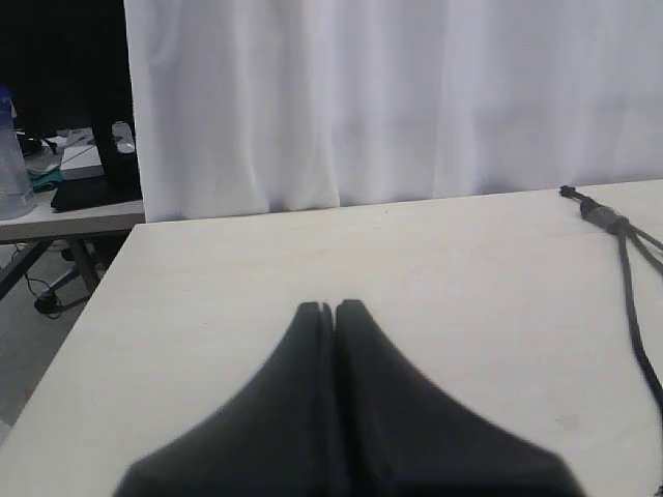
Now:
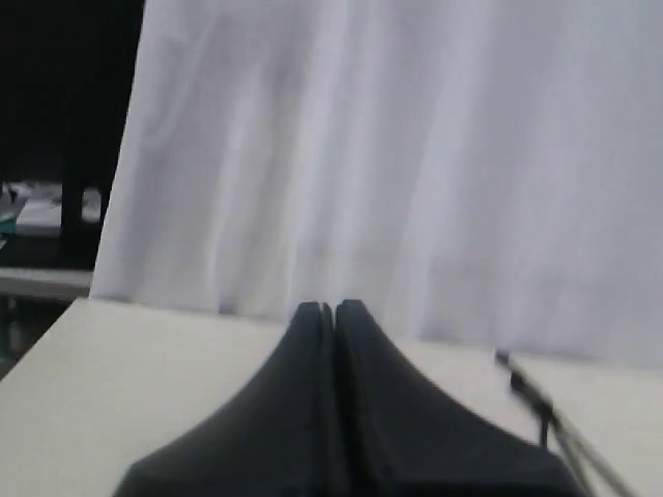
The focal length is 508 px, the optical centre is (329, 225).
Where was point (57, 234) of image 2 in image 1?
[101, 172]
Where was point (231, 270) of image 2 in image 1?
[271, 168]
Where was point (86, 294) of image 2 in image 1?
[143, 220]
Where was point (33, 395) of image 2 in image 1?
[118, 317]
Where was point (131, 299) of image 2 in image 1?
[183, 216]
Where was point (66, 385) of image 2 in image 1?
[145, 303]
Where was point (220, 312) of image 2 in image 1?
[270, 210]
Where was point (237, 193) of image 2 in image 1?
[255, 86]
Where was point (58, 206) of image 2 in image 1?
[94, 147]
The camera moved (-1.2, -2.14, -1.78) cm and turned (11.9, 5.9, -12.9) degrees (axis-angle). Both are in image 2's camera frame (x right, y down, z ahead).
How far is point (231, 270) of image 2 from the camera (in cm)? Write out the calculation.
Match in image 1: (271, 168)
Lens distortion: small
Without the rotation = (271, 168) rotated by (-11.9, -5.9, 12.9) degrees = (220, 255)
Shift in y = 255 − 270 = -15 px
Pixels from centre = 255 − 225 = 30 px
Depth = (focal length × move down − pixels from centre × move ahead) ÷ shift = (508 × (-2.14) − 30 × (-1.78)) ÷ (-15) = (-1087.12 − (-53.4)) ÷ (-15) = -1033.72 ÷ (-15) = 68.9 cm
